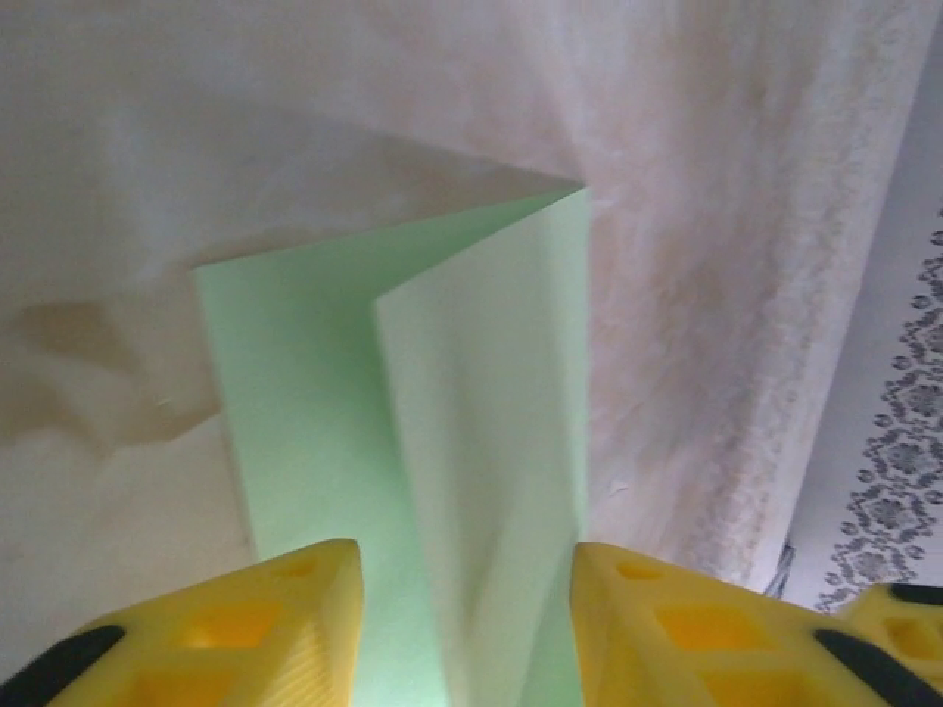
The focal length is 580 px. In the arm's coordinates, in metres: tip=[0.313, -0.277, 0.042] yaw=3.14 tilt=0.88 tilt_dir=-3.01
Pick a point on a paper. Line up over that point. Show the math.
Paper: at (442, 442)
Going straight down, the gripper lands at: (357, 506)
Gap right in the picture: about 0.023 m
Gap up in the picture: about 0.005 m
Picture right, in the arm's axes = (cos(yaw), sin(yaw)) = (cos(3.14), sin(3.14)) = (-1.000, 0.002)
Picture up, in the arm's axes = (-sin(yaw), cos(yaw)) = (-0.002, -1.000)
Move = gap right * picture right + gap up * picture up = 0.023 * (-1.000, 0.002) + 0.005 * (-0.002, -1.000) = (-0.023, -0.005) m
Target = tip + move = (0.313, -0.277) + (-0.023, -0.005) = (0.290, -0.282) m
Length of the move = sqrt((-0.023)^2 + (-0.005)^2) = 0.024 m
Lined up before the move (within 0.02 m)? 0.024 >= 0.02, so no
